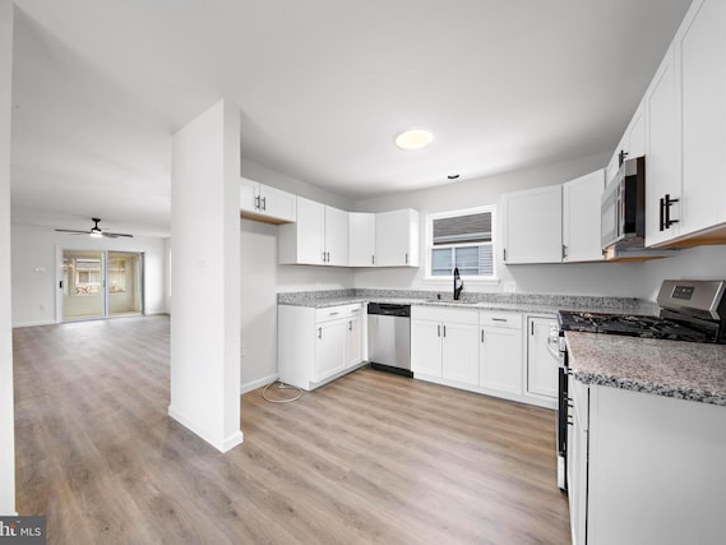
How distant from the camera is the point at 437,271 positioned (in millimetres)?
3938

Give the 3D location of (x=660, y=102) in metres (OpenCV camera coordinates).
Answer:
(1.36, -0.77, 1.25)

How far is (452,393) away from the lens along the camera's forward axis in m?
2.95

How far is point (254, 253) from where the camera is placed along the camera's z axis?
10.3ft

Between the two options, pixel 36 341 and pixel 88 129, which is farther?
pixel 36 341

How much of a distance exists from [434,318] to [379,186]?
6.47 ft

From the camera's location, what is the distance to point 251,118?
2272 millimetres

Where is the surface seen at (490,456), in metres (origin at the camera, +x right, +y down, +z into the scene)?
(0.89, 1.28, 1.93)

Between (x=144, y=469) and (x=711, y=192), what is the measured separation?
3150 mm

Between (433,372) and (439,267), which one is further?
(439,267)

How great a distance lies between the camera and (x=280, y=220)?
3123mm

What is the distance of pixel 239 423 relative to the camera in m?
2.14

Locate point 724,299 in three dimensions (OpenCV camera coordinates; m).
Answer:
(1.67, 0.12, 1.26)

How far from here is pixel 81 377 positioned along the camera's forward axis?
3498mm

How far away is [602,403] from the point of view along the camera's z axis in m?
0.93

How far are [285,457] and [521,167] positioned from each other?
3.69m

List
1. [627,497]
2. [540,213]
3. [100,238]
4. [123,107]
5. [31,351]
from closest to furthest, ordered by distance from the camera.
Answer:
[627,497], [123,107], [540,213], [31,351], [100,238]

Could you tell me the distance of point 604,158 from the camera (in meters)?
2.83

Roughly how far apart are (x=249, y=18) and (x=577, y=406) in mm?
2332

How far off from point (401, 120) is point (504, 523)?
8.90ft

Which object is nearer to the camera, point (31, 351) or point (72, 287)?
point (31, 351)

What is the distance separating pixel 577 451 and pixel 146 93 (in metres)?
3.25

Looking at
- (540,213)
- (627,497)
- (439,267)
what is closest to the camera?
(627,497)
